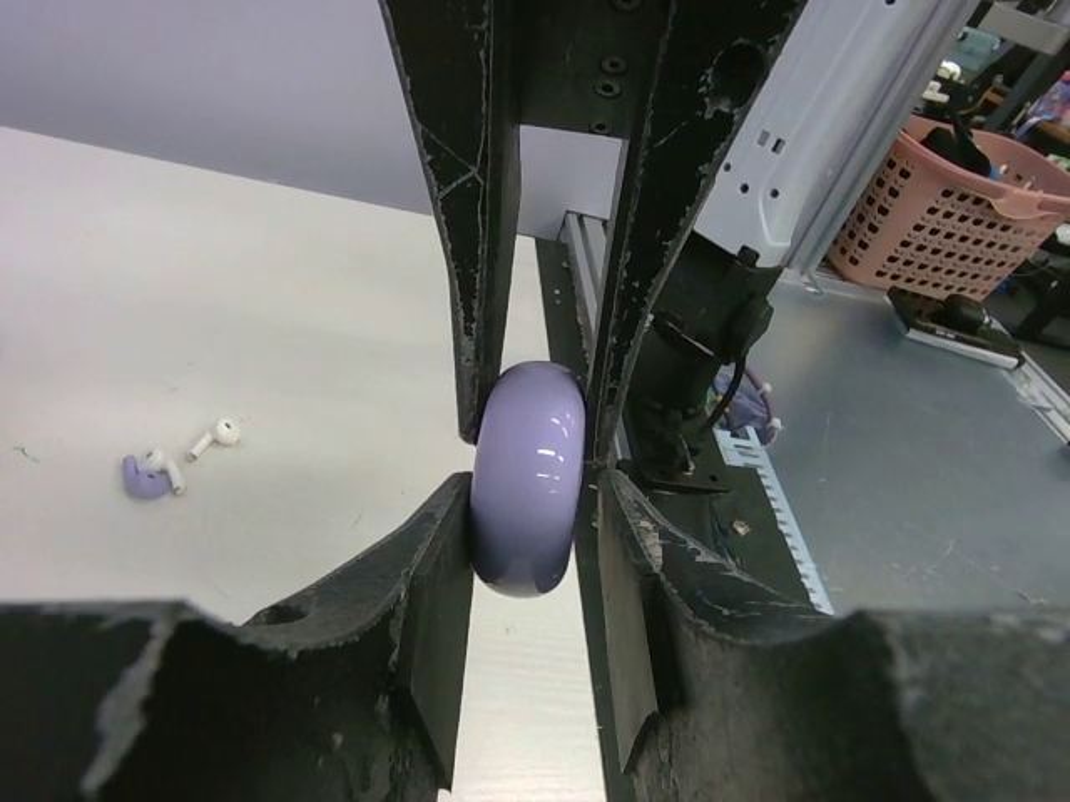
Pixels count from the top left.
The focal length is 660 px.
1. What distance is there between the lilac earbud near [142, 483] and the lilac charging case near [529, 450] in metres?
0.306 m.
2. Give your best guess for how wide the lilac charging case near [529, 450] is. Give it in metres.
0.020 m.
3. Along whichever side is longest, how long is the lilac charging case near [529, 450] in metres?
0.045 m.
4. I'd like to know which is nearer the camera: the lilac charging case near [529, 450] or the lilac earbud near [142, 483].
The lilac charging case.
